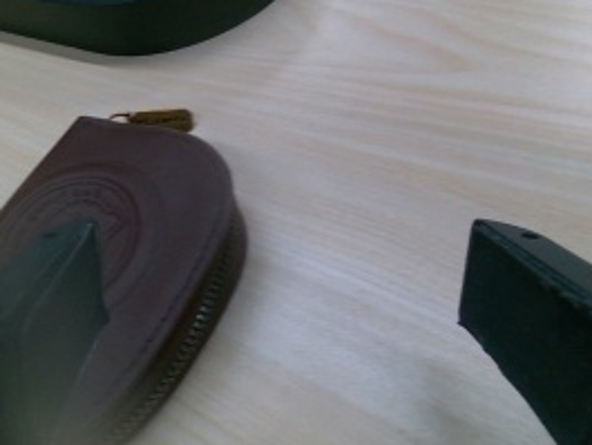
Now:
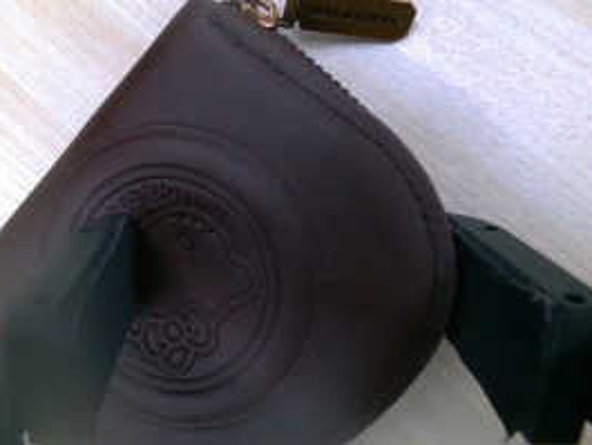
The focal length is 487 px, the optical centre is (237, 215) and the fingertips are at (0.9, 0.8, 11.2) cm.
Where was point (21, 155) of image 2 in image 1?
out of view
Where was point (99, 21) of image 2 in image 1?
[24, 154]
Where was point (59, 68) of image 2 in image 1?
out of view
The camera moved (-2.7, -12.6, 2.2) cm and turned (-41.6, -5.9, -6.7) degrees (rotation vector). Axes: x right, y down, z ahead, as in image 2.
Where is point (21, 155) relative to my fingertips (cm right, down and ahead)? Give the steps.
In image 1: out of view, so can't triangulate
Estimated depth ≈ 14.0 cm
Right of the camera = (x − centre x) × depth ÷ focal length = (21 − 237) × 14.0 ÷ 487 = -6.2 cm
Down from the camera = (y − centre y) × depth ÷ focal length = (155 − 215) × 14.0 ÷ 487 = -1.7 cm
From the fingertips = (right, down, depth) − fingertips = (-6.2, -1.7, 14.0) − (0.9, 0.8, 11.2) = (-7.1, -2.5, 2.8) cm
Between the fingers? no
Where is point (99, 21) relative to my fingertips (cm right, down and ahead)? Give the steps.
In image 1: (24, 154)
Lens distortion: small
With the camera's turn undone = (24, 154) rotated by (41.6, 5.9, 6.7) degrees = (31, -363)
Disparity in y = -363 − 21 = -384 px
Pixels from centre = -363 − 215 = -578 px
Depth = (focal length × move down − pixels from centre × move ahead) ÷ disparity = (487 × (-12.6) − (-578) × 2.2) ÷ (-384) = (-6136.2 − (-1271.6)) ÷ (-384) = -4864.6 ÷ (-384) = 12.7 cm
Right of the camera = (x − centre x) × depth ÷ focal length = (99 − 237) × 12.7 ÷ 487 = -3.6 cm
Down from the camera = (y − centre y) × depth ÷ focal length = (21 − 215) × 12.7 ÷ 487 = -5.1 cm
From the fingertips = (right, down, depth) − fingertips = (-3.6, -5.1, 12.7) − (0.9, 0.8, 11.2) = (-4.5, -5.9, 1.5) cm
Between the fingers? no
